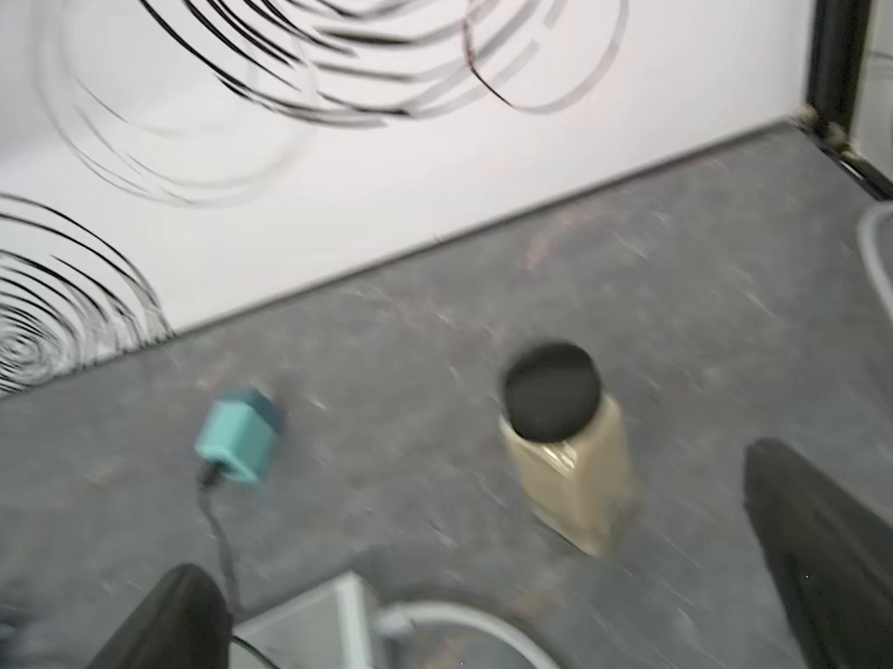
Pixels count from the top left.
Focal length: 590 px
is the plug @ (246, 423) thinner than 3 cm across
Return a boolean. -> false
